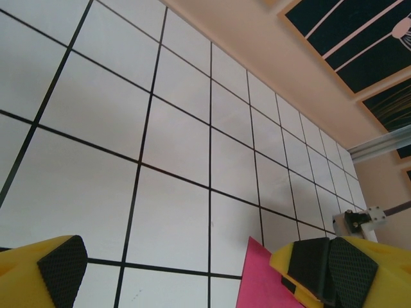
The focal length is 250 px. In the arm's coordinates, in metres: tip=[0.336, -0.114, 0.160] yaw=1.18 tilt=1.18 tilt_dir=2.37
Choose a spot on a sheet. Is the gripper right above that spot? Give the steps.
Sheet: pixel (260, 282)
Going straight down, the gripper lands at: (72, 281)
Error right in the picture ≈ 0.223 m
Error up in the picture ≈ 0.014 m
Picture right, in the arm's axes = (cos(yaw), sin(yaw)) = (cos(1.18), sin(1.18)) = (0.381, 0.925)
Picture up, in the arm's axes = (-sin(yaw), cos(yaw)) = (-0.925, 0.381)
Move = error right × picture right + error up × picture up = 0.223 × (0.381, 0.925) + 0.014 × (-0.925, 0.381) = (0.072, 0.212) m
New position = tip + move = (0.336, -0.114) + (0.072, 0.212) = (0.408, 0.098) m
Length of the move = √(0.072² + 0.212²) = 0.224 m
Lined up (within 0.02 m)? 0.224 ≥ 0.02, so no
